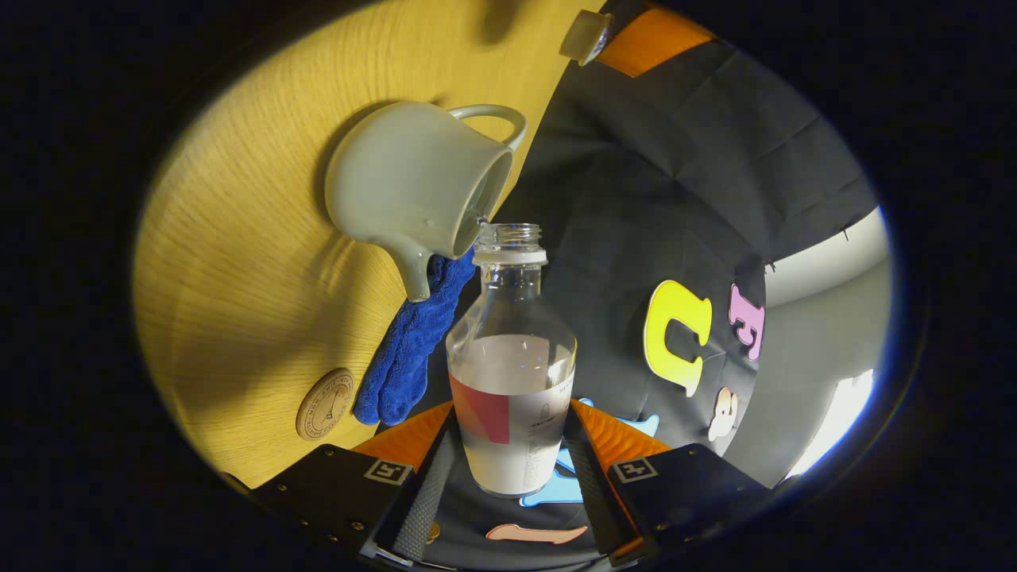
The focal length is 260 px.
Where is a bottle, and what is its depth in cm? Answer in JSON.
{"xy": [510, 342], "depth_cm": 9.4}
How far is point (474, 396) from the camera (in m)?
0.096
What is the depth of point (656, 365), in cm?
54.6
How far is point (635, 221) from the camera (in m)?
0.578
